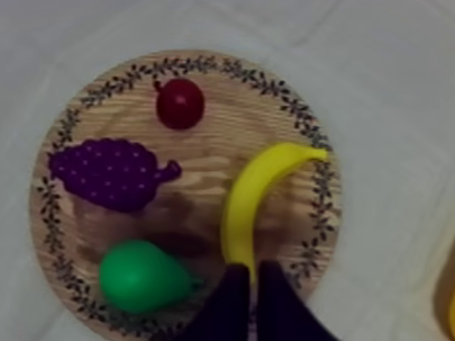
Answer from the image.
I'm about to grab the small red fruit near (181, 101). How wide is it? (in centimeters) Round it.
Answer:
About 4 cm
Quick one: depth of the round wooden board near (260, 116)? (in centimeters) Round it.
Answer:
About 43 cm
